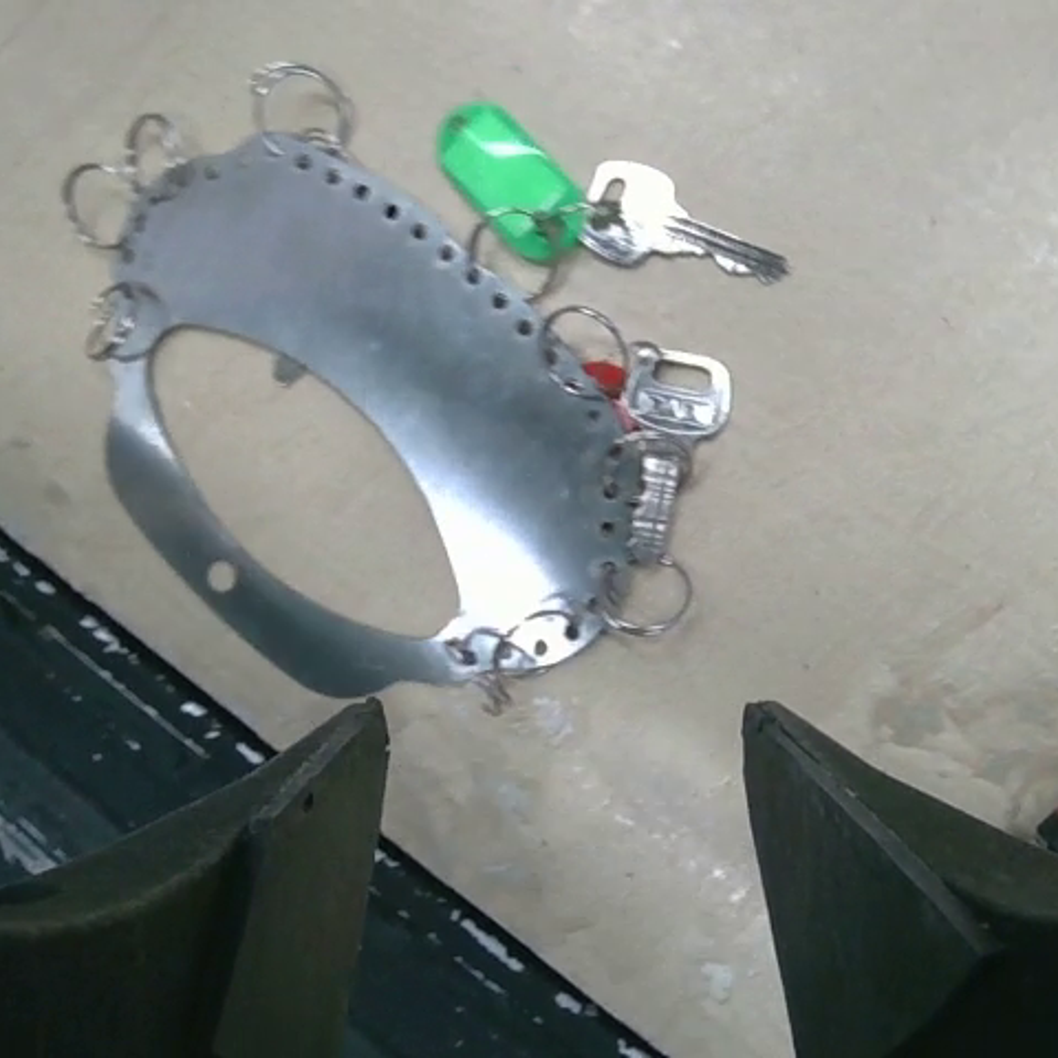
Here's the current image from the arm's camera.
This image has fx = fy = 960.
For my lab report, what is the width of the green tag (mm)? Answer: The green tag: about 22 mm.
